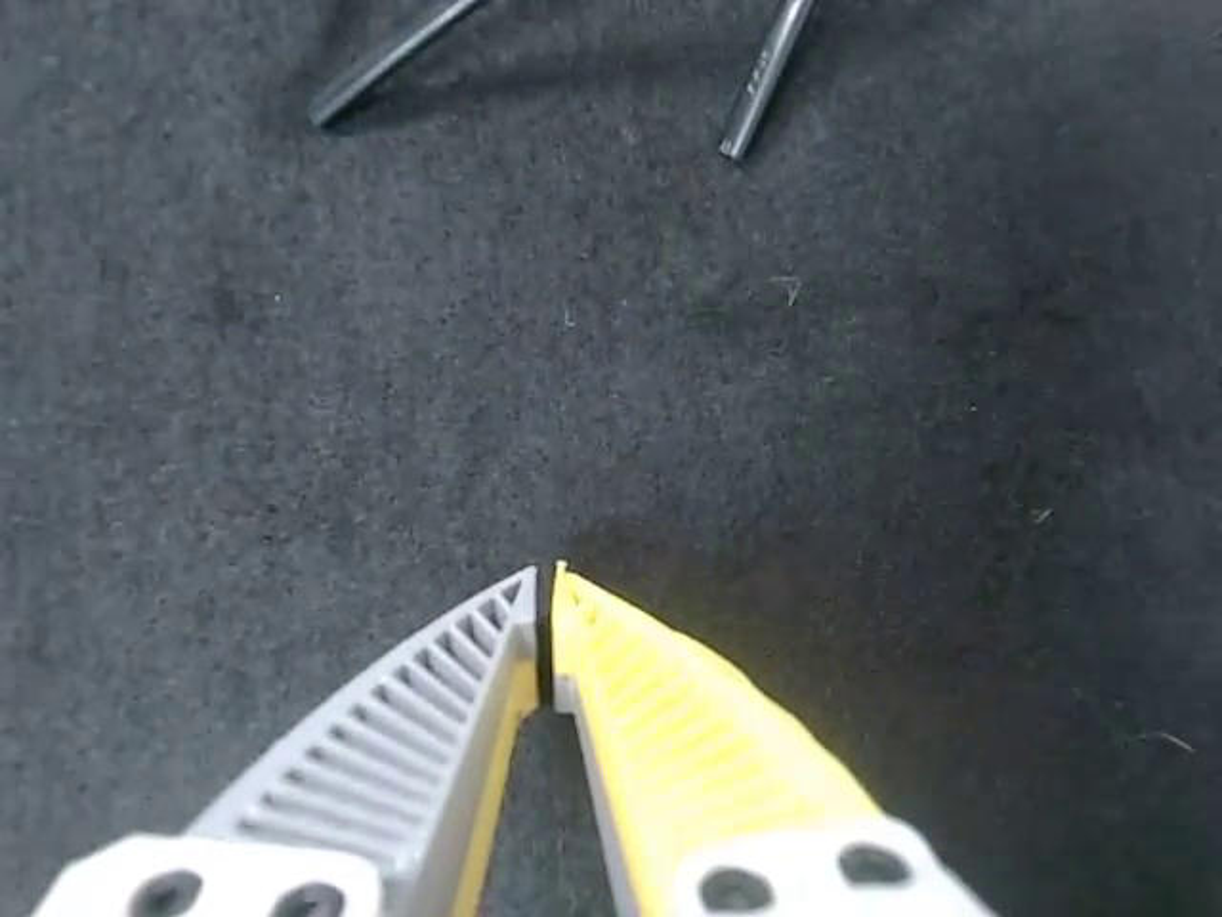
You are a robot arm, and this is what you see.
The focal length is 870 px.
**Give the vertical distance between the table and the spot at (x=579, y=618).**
Approximately 1.9 cm.

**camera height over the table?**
Approximately 13.3 cm.

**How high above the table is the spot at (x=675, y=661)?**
Approximately 3.0 cm.

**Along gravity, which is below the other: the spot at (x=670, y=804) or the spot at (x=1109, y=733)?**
The spot at (x=1109, y=733).

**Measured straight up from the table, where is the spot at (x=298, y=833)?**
Approximately 5.0 cm.

